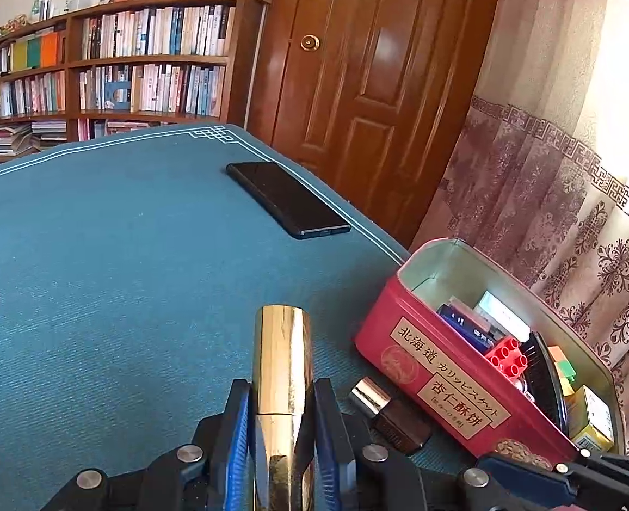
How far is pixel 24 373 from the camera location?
14.2cm

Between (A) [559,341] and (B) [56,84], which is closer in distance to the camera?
(A) [559,341]

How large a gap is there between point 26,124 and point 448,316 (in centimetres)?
201.9

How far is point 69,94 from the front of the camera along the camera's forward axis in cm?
109.8

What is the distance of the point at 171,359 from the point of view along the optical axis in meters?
0.188

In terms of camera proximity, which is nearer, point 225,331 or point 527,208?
point 225,331

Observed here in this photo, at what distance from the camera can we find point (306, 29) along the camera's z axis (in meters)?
1.099

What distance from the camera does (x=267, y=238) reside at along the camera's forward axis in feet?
1.032

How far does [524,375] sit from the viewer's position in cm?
23.2

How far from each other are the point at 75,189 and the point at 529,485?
0.470m

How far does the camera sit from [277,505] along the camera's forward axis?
81 millimetres

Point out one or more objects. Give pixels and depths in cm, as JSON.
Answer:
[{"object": "brown bottle", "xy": [393, 414], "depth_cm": 18.3}, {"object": "gold tube", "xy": [284, 365], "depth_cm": 10.8}, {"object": "black phone", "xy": [289, 199], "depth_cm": 36.8}, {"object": "red tin", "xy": [447, 376], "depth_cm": 17.8}]

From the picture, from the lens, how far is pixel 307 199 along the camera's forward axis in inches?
15.07

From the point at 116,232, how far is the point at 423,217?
1365 millimetres

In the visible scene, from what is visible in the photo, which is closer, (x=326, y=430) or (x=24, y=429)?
(x=326, y=430)

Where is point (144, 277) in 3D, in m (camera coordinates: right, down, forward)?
(-0.131, 0.014, 0.235)

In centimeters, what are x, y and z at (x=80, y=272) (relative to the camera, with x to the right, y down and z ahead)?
(-18.6, 0.8, 22.1)

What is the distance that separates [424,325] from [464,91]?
1.324 m
